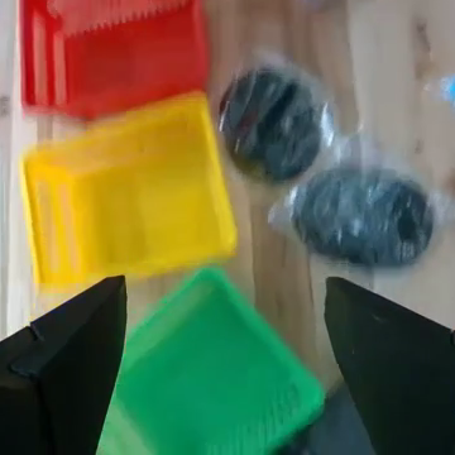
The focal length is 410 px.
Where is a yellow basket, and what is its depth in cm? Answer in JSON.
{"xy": [129, 210], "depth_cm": 34.9}
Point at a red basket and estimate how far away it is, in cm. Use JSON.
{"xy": [113, 51], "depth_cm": 37.5}
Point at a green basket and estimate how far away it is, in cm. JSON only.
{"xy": [219, 393], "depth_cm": 31.4}
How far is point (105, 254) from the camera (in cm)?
34.9
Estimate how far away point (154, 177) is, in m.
0.348
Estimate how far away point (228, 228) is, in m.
0.280
